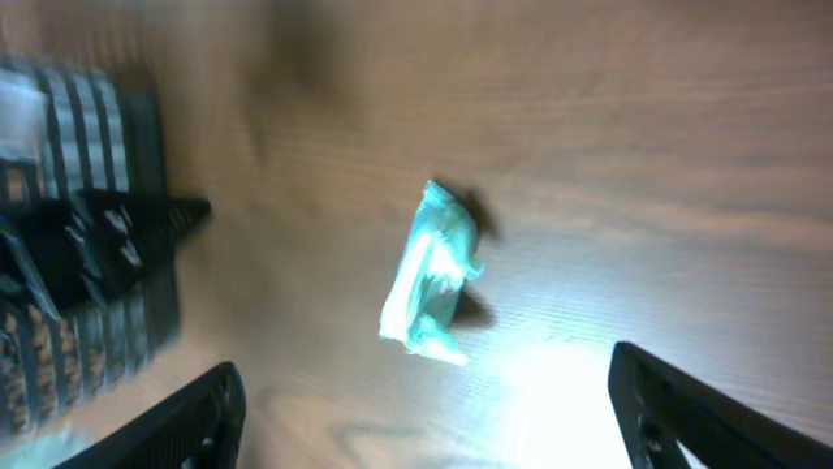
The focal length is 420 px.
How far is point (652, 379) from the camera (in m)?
0.078
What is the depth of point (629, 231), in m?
0.253
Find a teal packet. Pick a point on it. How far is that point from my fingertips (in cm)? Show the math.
Where the fingertips would meet: pixel (411, 388), depth ≈ 9.5 cm
Teal packet: pixel (440, 265), depth ≈ 28.2 cm
Ahead = object depth - fingertip depth = 28.2 - 9.5 = 18.7 cm
Right of the fingertips ≈ 1.9 cm
Down from the fingertips ≈ -1.3 cm
Distance = √(ahead² + right² + down²) = √(18.7² + 1.9² + (-1.3)²) = 18.8 cm
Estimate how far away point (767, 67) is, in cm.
21.0
